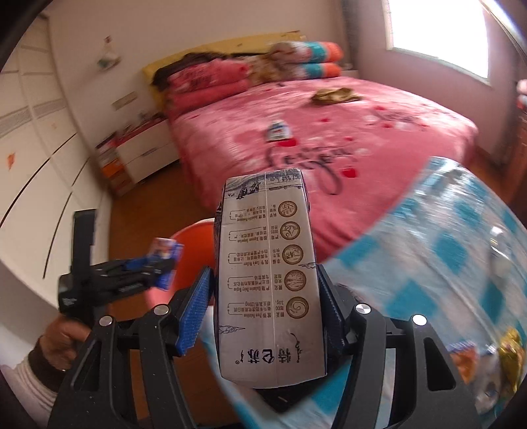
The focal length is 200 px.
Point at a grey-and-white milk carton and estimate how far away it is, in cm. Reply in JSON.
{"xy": [268, 280], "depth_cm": 10.0}
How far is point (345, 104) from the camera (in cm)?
89.0
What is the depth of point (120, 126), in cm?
147.1
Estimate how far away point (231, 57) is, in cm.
151.0
